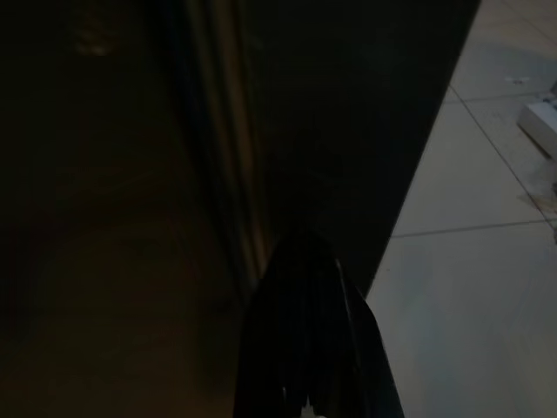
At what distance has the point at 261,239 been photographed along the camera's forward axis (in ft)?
0.382

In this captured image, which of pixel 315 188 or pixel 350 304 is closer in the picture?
pixel 350 304

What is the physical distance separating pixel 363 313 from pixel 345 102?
0.046m

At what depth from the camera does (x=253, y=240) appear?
4.59 inches

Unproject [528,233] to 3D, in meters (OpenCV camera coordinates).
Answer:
(0.623, 0.067, 0.894)

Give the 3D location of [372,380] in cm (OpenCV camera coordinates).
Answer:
(1.7, 3.2, 6.6)

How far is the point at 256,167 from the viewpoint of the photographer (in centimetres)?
9.2

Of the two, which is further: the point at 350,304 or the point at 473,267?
the point at 473,267

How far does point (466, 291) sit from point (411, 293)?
0.436ft

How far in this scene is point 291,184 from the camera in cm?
9.7

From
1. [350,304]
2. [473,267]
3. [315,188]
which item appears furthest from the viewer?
[473,267]

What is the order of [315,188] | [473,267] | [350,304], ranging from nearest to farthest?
[350,304], [315,188], [473,267]

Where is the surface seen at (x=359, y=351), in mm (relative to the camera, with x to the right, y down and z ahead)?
(15, 29, 71)

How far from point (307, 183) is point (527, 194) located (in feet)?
3.474

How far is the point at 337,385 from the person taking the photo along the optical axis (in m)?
0.067

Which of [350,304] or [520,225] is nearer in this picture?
[350,304]

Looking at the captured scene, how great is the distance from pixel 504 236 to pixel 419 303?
0.290 metres

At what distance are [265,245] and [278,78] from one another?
0.059 m

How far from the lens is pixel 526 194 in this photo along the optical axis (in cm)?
93.8

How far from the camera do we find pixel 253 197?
101mm

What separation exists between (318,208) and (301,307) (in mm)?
37

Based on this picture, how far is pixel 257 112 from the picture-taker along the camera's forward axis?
8.1 centimetres

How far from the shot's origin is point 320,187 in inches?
3.88
